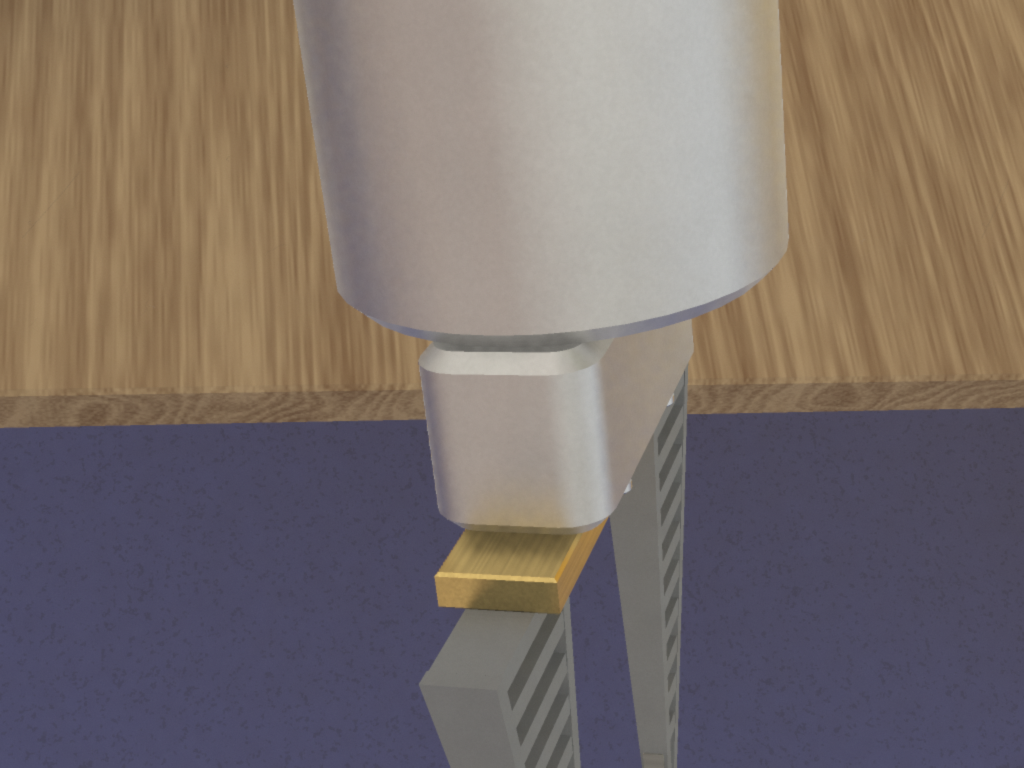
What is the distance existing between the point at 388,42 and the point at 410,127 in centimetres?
1.2

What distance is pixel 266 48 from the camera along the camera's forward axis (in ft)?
2.38

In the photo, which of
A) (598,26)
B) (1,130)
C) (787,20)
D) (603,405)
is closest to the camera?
(598,26)

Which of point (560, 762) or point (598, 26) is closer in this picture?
point (598, 26)

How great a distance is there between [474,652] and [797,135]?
0.55m

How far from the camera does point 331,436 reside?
145.2 cm

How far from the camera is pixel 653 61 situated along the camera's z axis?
230 mm

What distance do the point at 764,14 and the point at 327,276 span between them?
0.45 meters

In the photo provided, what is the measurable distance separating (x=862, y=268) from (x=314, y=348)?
0.24m

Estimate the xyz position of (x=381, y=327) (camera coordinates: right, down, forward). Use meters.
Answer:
(-0.051, -0.022, 0.670)

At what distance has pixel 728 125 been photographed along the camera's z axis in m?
0.24

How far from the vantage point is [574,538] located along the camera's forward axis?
0.831ft

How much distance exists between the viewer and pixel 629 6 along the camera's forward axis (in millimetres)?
226

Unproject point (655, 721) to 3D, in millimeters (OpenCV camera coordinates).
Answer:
(29, 68, 345)

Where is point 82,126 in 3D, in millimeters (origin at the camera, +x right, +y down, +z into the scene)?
(-175, -105, 693)

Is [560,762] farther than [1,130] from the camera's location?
No

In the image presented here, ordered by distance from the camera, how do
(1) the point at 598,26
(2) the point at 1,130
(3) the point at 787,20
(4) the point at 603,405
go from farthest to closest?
(3) the point at 787,20 → (2) the point at 1,130 → (4) the point at 603,405 → (1) the point at 598,26

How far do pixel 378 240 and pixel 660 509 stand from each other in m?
0.10

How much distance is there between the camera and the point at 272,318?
66.4cm

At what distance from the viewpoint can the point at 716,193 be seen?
9.54 inches

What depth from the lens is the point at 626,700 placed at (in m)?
1.38

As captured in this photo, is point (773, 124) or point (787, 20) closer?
point (773, 124)

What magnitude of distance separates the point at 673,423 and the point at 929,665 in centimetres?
116.7
